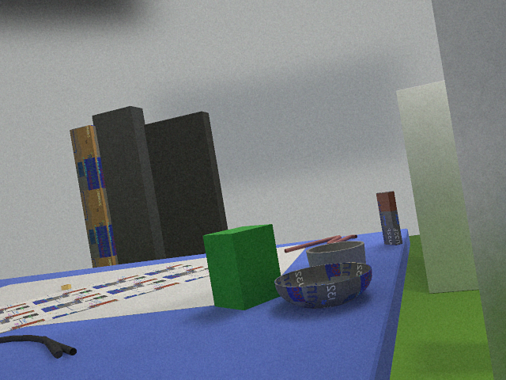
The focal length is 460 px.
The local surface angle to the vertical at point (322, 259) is 4 deg.
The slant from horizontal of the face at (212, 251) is 90 deg.
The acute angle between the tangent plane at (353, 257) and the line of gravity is 4 deg.
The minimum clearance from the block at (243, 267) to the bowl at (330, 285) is 1.4cm.
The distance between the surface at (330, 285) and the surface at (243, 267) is 9.3cm.
